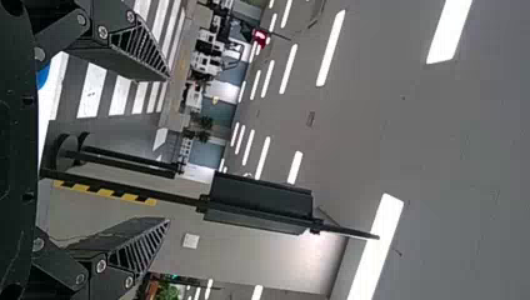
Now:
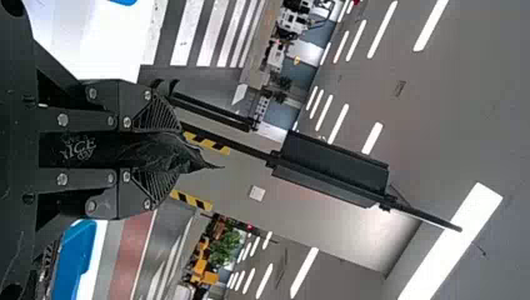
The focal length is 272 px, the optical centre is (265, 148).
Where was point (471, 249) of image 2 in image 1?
[390, 253]
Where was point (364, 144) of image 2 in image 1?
[288, 174]
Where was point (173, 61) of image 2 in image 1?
[80, 114]
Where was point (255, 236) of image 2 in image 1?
[195, 288]
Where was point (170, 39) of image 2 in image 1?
[75, 91]
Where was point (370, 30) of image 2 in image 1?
[279, 69]
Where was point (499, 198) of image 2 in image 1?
[401, 203]
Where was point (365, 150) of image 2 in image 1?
[290, 180]
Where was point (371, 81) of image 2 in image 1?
[286, 114]
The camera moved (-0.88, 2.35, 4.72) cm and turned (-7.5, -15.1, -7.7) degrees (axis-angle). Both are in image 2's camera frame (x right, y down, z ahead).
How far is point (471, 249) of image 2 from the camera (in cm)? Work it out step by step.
Same point in image 1: (390, 253)
Lens distortion: small
Without the rotation = (390, 253) rotated by (7.5, 15.1, 7.7) degrees = (466, 250)
Shift in x = 466 - 471 = -5 px, too small to triangulate
Depth by eye ≈ 185.3 cm
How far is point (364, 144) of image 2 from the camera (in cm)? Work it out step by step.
Same point in image 1: (288, 174)
Lens distortion: small
Without the rotation = (288, 174) rotated by (7.5, 15.1, 7.7) degrees = (362, 147)
Shift in y = 147 - 144 = 3 px, too small to triangulate
Depth by eye ≈ 445.0 cm
